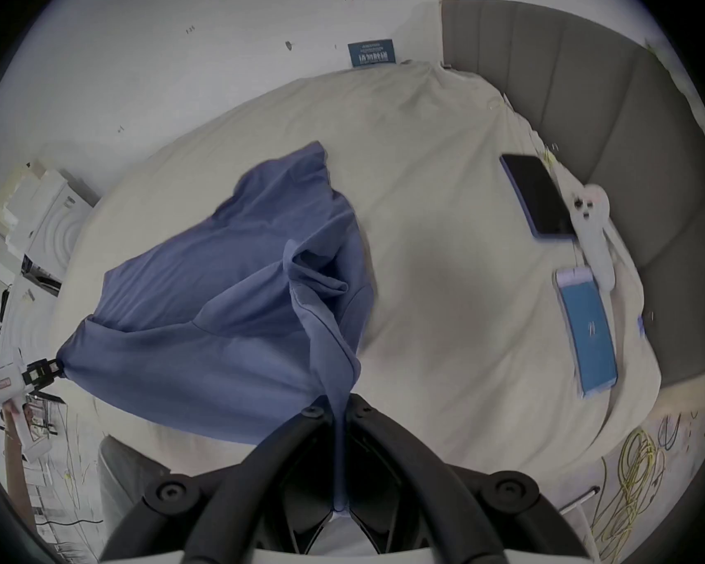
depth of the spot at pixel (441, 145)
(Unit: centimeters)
32.5 cm
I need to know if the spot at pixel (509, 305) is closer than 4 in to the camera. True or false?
False
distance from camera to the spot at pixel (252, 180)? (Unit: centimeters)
35.6 cm
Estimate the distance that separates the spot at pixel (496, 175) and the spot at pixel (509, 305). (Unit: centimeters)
20.3 cm
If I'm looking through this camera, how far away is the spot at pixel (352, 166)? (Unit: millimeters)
339 mm
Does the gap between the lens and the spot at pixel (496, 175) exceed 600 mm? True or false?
False
